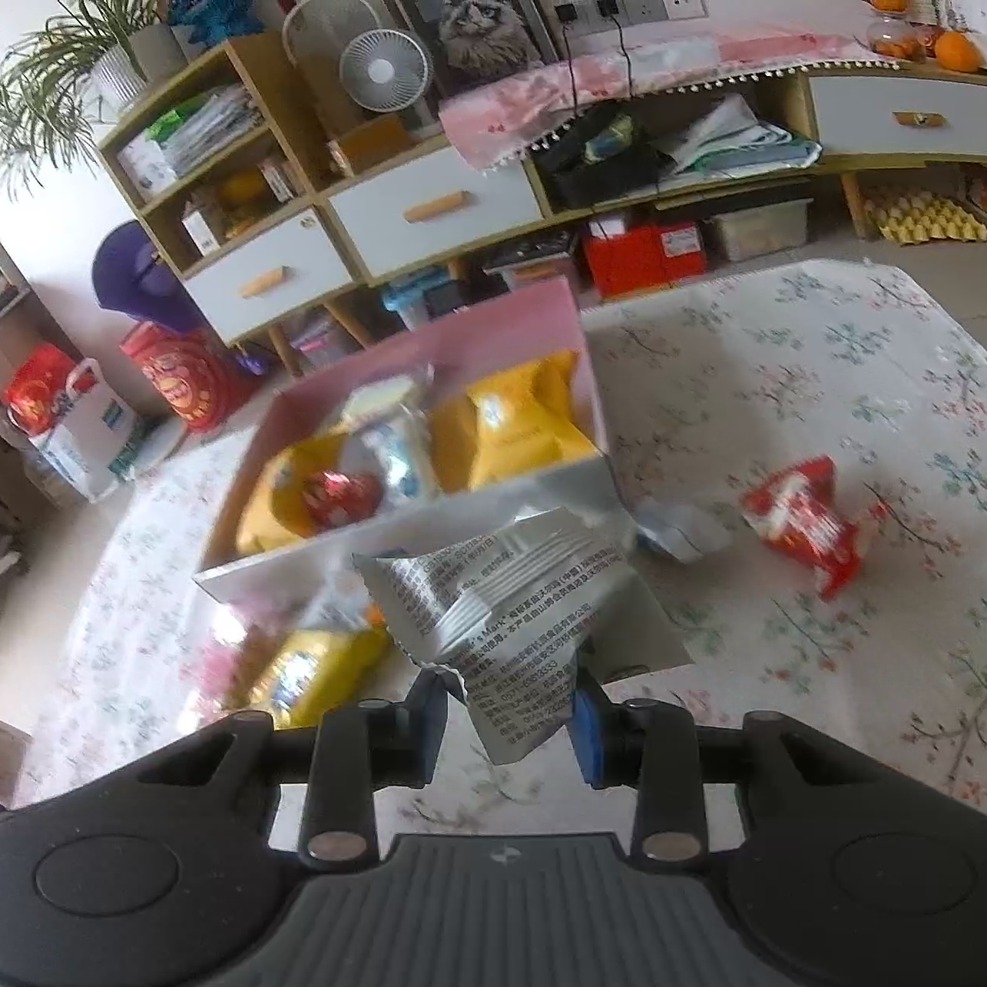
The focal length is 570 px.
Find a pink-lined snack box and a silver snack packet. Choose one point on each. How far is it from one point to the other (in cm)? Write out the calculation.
Pink-lined snack box: at (384, 538), depth ≈ 28.0 cm
Silver snack packet: at (507, 614), depth ≈ 13.1 cm
Offset across the image ≈ 6.4 cm
Depth offset = 28.0 − 13.1 = 14.9 cm
Distance = √(offset across the image² + depth offset²) = √(6.4² + 14.9²) = 16.2 cm
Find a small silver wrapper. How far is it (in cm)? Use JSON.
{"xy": [675, 529], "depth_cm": 23.5}
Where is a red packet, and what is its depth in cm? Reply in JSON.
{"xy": [810, 523], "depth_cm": 20.5}
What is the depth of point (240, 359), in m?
1.301
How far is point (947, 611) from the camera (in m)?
0.186
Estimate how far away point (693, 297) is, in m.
0.386
